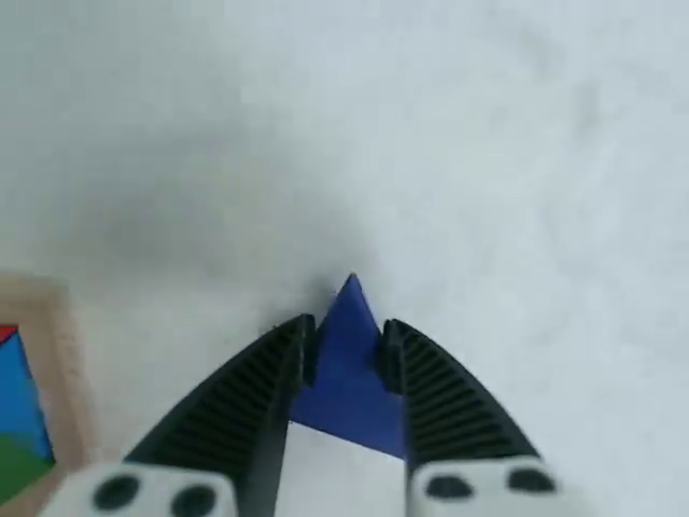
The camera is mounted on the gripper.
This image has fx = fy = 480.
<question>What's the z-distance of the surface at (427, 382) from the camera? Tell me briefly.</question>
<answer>In this image, the depth of the surface at (427, 382) is roughly 4.0 in.</answer>
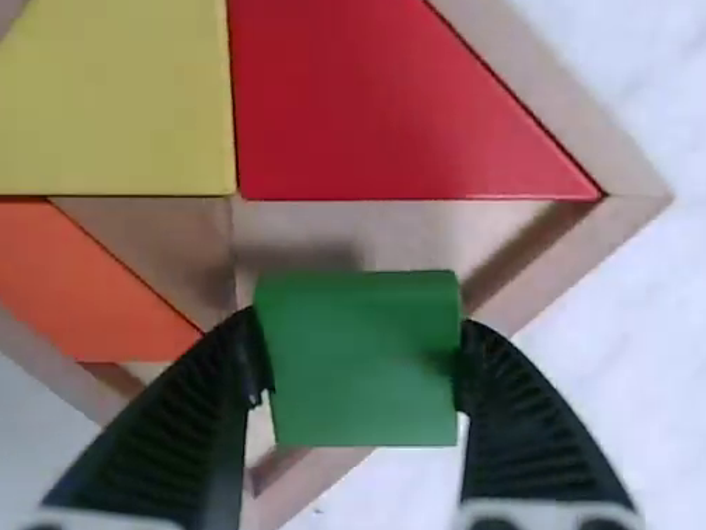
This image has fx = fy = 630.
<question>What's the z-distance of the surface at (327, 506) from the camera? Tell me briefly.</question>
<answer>In this image, the depth of the surface at (327, 506) is roughly 6.1 in.</answer>
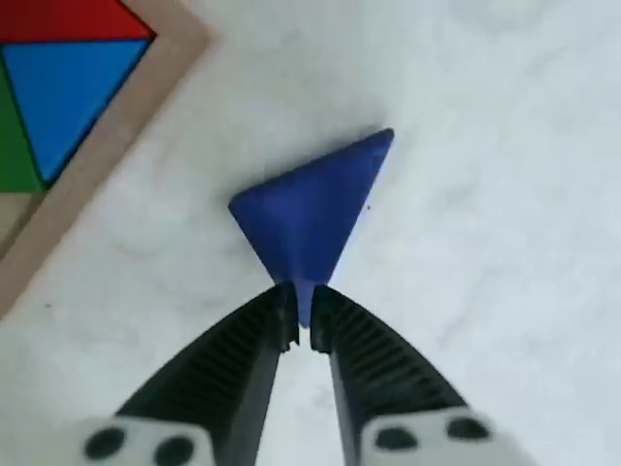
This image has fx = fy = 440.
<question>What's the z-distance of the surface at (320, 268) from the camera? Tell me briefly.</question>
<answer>In this image, the depth of the surface at (320, 268) is roughly 4.9 in.</answer>
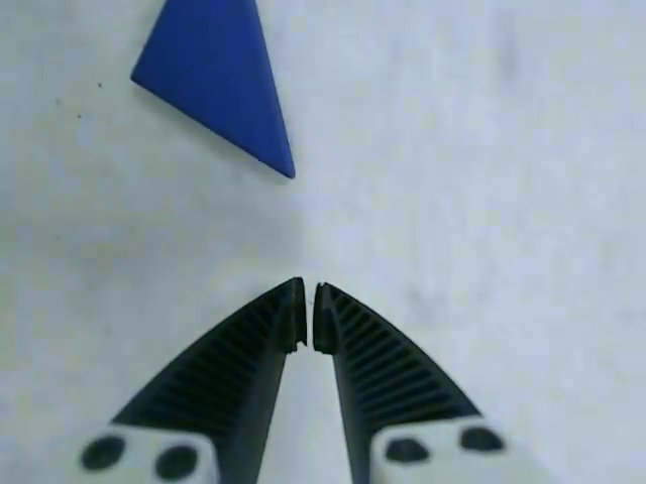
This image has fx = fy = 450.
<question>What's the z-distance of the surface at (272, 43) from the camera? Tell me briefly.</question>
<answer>In this image, the depth of the surface at (272, 43) is roughly 4.7 in.</answer>
